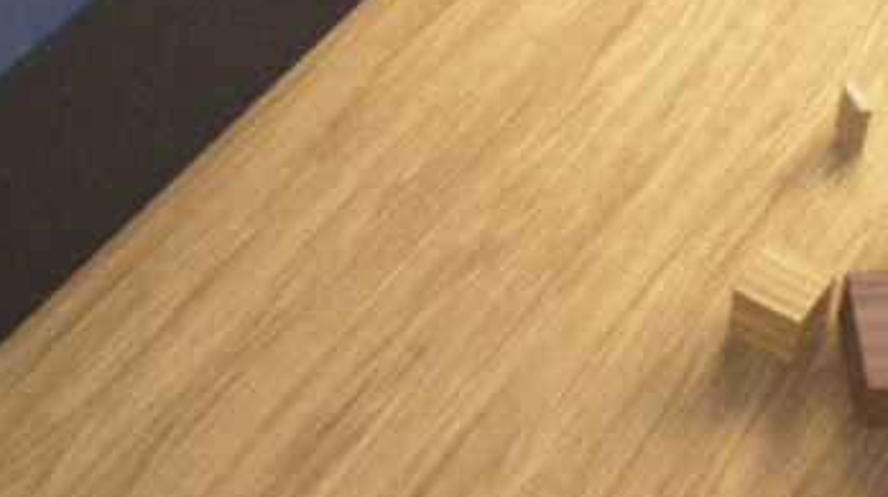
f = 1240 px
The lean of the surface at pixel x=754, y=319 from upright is 0 deg.
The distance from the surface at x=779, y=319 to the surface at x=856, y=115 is 22.9cm.
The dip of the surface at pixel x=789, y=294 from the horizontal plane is 0 deg.
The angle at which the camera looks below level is 50 deg.
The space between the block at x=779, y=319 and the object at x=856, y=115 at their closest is 16.1cm.
